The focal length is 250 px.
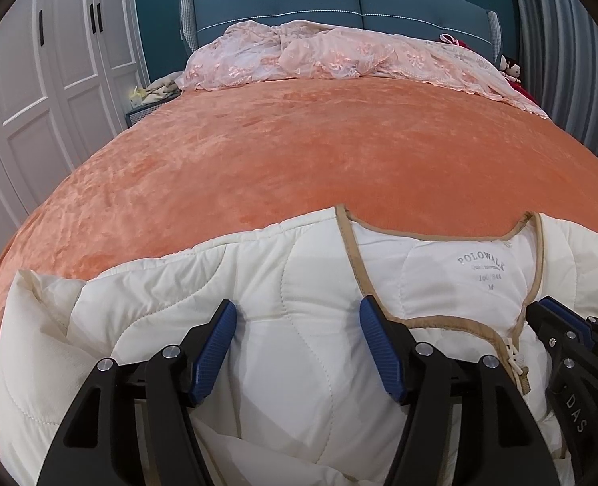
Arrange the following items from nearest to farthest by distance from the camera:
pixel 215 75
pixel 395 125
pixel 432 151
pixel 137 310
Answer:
1. pixel 137 310
2. pixel 432 151
3. pixel 395 125
4. pixel 215 75

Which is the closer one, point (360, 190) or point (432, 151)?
point (360, 190)

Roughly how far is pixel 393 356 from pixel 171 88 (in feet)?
4.618

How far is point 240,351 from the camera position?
0.101 meters

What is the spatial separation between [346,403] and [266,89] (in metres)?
0.693

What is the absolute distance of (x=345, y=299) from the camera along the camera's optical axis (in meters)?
0.115

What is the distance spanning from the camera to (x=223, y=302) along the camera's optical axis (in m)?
0.107

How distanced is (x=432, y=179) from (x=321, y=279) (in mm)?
145

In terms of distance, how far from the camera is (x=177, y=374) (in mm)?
64

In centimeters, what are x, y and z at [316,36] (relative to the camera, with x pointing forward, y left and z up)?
(71.4, -7.2, 81.1)

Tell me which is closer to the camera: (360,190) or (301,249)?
(301,249)

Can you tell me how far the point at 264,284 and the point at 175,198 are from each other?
0.441 ft

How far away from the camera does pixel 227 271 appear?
0.408 ft

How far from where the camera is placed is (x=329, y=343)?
0.101 m

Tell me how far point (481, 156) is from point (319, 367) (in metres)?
0.292

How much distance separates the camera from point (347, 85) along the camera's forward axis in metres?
0.549

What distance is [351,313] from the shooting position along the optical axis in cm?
11.0

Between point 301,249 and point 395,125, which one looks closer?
point 301,249

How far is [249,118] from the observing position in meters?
0.359

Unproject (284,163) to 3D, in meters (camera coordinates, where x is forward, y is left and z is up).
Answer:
(0.224, 0.013, 0.075)

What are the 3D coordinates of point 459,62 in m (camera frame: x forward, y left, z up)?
(0.654, -0.676, 0.754)

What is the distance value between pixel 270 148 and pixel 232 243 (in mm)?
157

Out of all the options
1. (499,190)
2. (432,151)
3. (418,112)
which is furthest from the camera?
(418,112)
